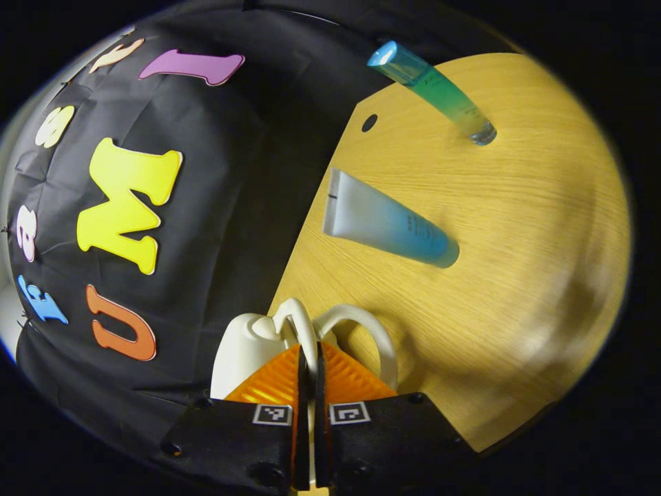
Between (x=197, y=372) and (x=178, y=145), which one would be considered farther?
(x=197, y=372)

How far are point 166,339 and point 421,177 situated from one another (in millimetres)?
751

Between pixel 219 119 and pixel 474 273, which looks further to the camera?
pixel 219 119

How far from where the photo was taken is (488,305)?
135 millimetres

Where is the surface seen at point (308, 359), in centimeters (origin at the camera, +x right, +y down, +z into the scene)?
(-1.2, 7.5, 11.2)

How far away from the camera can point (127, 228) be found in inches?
14.04

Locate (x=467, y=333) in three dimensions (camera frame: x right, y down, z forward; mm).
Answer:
(114, 78, 141)

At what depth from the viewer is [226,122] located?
372mm

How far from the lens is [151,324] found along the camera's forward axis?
17.03 inches

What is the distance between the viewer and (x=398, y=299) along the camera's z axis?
221 millimetres

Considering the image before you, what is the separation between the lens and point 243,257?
18.74 inches

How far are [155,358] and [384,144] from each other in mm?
913

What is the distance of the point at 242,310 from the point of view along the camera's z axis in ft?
1.68

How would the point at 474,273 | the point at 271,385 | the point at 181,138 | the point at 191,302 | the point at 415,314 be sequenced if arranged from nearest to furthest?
1. the point at 271,385
2. the point at 474,273
3. the point at 415,314
4. the point at 181,138
5. the point at 191,302

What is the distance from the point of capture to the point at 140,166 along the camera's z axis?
33.0 cm

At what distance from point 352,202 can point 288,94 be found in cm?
48.7

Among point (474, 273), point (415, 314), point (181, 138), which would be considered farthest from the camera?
point (181, 138)

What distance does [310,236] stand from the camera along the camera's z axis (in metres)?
0.47

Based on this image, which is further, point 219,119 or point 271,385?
point 219,119

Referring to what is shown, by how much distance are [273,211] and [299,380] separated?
0.43 m

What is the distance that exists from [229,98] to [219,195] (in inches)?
10.85

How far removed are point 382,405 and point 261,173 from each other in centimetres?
48.3

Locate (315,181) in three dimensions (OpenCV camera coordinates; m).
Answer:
(-0.032, -0.175, 0.486)
